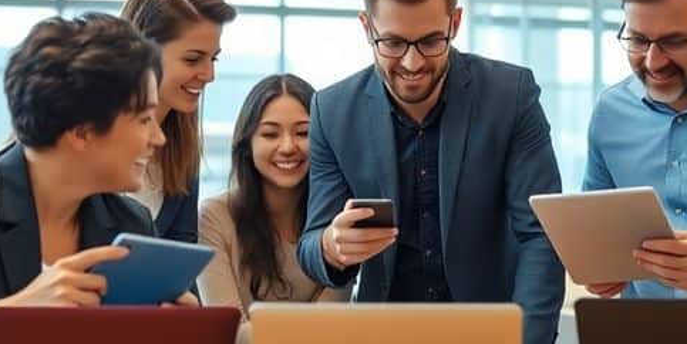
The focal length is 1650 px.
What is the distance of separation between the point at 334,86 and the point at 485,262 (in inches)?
20.9

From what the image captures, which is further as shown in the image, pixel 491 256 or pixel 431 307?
pixel 491 256

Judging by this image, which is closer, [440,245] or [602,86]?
[440,245]

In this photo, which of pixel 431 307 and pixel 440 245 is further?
pixel 440 245

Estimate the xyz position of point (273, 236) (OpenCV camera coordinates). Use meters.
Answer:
(-0.17, 0.15, 3.94)

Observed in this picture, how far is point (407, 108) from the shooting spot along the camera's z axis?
3677 millimetres

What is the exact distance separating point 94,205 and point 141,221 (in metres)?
0.12

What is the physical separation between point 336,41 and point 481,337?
14.0 m

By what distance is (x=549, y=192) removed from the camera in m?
3.66

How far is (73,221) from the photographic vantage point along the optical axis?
2.94 meters

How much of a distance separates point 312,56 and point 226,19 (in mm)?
12430

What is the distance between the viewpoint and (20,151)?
285cm

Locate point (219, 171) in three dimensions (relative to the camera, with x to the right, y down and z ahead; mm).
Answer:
(-1213, -8, 16244)

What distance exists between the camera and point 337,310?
7.70 ft

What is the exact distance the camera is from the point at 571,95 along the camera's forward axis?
36.8 feet

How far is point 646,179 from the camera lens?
12.4ft

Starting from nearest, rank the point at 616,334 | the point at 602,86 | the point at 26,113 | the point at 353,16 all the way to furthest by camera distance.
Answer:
the point at 616,334, the point at 26,113, the point at 602,86, the point at 353,16

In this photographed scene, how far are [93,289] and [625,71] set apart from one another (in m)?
8.11

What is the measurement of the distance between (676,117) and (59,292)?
5.75 feet

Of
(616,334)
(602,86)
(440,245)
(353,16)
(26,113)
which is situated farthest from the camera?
(353,16)

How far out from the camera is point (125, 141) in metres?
2.73

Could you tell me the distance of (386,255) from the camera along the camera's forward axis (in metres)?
3.66

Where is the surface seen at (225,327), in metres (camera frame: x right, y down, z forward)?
(-0.17, 0.23, 2.42)
